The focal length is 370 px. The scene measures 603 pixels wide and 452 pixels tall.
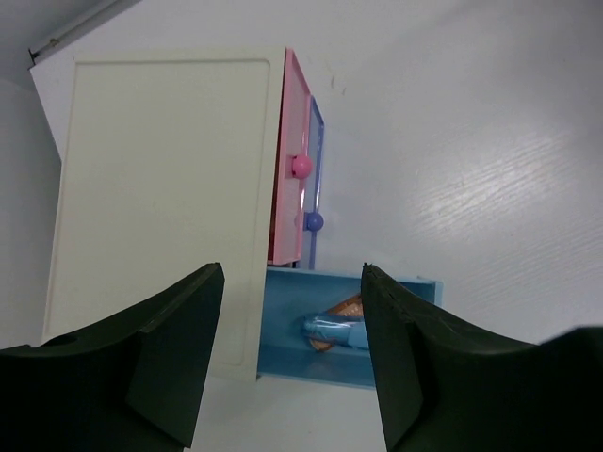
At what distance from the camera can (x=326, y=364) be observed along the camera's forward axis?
27.6cm

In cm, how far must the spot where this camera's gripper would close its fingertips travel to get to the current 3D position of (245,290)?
10.6

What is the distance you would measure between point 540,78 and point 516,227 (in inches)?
5.94

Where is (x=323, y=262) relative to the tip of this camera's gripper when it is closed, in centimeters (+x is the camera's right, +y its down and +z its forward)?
(2.7, 2.0, 24.8)

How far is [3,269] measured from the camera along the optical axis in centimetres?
41.5

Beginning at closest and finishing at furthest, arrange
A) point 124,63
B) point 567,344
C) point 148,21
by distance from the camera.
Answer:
1. point 567,344
2. point 124,63
3. point 148,21

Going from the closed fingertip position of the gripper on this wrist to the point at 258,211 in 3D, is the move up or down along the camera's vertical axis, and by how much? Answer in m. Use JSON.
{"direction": "up", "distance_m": 0.028}

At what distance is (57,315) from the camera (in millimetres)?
274

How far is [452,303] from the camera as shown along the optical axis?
36.9cm

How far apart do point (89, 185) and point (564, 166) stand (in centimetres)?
42.5

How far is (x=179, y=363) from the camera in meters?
0.10

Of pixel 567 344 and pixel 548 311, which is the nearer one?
pixel 567 344

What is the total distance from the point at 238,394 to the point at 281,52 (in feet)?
1.14

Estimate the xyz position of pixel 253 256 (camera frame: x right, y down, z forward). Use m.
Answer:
(-0.034, 0.020, 0.247)

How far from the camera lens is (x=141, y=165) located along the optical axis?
0.886 feet

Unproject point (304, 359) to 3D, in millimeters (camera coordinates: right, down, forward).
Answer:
(0, 102, 283)

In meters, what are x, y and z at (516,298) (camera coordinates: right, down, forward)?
(0.207, 0.071, 0.357)

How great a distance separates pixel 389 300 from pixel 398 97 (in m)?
0.34

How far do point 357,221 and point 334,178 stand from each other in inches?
2.08

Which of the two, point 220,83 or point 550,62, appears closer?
point 220,83

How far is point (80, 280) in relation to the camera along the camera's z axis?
0.27 m

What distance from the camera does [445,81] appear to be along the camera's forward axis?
0.38 meters

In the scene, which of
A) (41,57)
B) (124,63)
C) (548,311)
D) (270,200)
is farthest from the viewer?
(41,57)

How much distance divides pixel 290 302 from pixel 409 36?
0.31 m

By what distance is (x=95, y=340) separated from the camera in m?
0.07

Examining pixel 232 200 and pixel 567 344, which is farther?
pixel 232 200

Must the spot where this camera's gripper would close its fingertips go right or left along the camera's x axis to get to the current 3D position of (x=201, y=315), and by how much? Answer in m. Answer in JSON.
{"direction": "left", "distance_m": 0.028}
